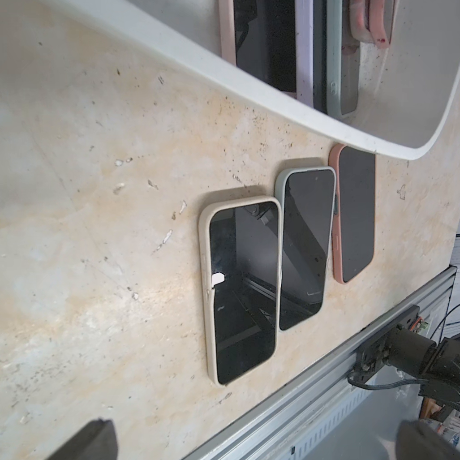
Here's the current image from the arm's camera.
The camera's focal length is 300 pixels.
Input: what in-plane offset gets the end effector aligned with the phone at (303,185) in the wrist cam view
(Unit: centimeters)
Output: right: 5.1 centimetres, up: 2.1 centimetres
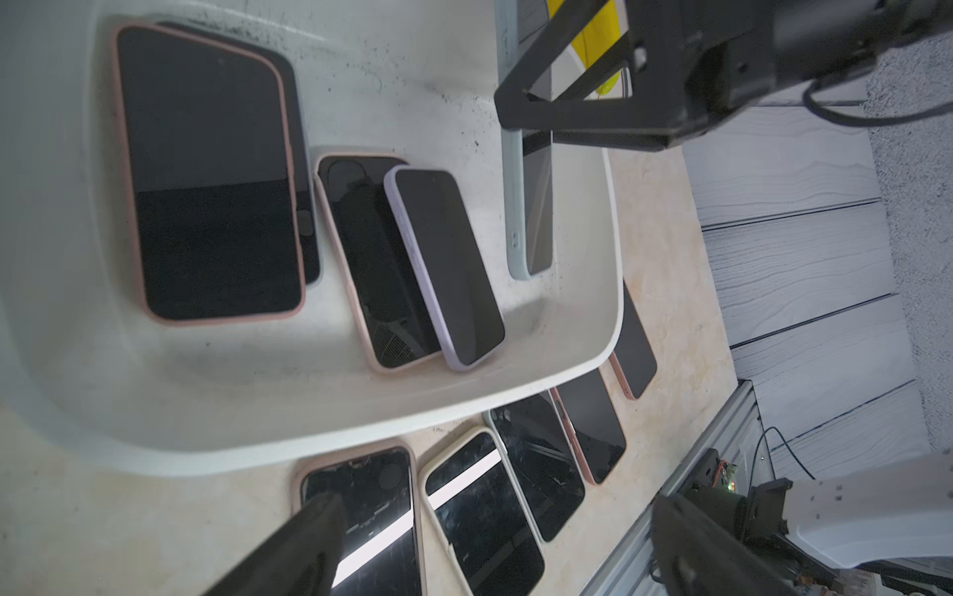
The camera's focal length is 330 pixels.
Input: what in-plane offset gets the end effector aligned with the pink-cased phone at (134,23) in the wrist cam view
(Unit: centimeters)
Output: left: 18.2 centimetres, up: 13.5 centimetres
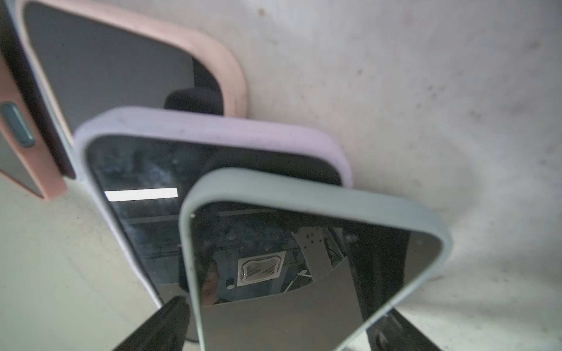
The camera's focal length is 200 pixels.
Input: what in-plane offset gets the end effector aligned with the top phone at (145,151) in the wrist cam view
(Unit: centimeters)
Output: left: 3.5 centimetres, up: 7.2 centimetres
